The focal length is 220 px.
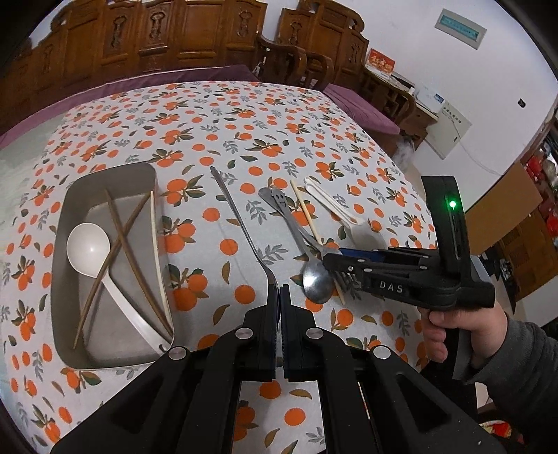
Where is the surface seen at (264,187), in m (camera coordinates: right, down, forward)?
(-0.020, -0.072, 0.301)

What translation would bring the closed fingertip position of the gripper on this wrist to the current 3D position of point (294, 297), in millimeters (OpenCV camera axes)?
(18, 30, 96)

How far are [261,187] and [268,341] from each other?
0.813ft

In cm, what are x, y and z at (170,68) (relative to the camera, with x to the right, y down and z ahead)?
(-57.2, -89.0, 75.9)

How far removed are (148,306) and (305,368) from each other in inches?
6.96

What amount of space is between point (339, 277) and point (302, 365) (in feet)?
0.643

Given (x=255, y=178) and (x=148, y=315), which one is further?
(x=255, y=178)

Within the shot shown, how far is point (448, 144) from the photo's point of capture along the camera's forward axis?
3.875ft

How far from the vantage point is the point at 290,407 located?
0.528ft

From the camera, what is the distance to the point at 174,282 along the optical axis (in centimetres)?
19.8

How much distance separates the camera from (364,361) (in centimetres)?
6.8

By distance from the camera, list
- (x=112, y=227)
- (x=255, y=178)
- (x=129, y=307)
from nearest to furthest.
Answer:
(x=129, y=307), (x=112, y=227), (x=255, y=178)

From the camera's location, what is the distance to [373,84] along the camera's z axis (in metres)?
1.108

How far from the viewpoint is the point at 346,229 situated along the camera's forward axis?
0.986ft

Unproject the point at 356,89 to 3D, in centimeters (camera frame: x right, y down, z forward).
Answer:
(58.5, -111.2, 124.9)

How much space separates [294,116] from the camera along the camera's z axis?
456mm

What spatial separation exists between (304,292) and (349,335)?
74mm

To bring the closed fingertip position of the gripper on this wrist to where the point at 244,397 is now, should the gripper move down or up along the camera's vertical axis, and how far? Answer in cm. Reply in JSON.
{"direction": "down", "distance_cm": 11.4}

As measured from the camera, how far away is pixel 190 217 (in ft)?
0.794

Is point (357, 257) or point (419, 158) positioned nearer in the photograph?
point (357, 257)

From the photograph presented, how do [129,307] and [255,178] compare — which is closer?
[129,307]

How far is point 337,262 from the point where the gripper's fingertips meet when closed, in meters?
0.112

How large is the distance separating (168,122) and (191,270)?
0.308 meters

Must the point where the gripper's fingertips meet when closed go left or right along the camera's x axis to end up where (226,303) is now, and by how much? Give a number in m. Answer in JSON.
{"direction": "left", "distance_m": 0.052}

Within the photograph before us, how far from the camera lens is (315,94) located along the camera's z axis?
0.608 meters

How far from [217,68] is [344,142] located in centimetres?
90.3

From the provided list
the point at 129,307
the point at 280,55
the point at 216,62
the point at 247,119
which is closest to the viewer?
the point at 129,307
